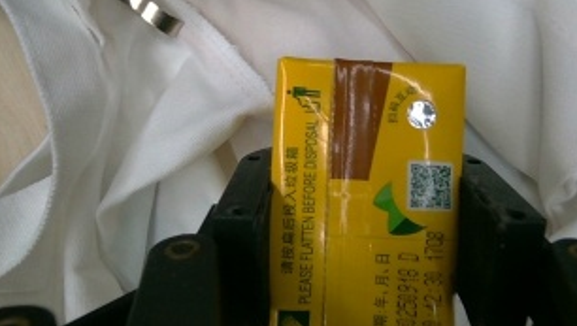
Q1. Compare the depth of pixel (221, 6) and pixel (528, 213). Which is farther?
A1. Pixel (221, 6)

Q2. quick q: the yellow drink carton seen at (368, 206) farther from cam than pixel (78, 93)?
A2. Nope

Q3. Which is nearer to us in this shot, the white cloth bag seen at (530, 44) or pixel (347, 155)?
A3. Pixel (347, 155)

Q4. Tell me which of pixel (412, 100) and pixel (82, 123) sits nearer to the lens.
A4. Pixel (412, 100)

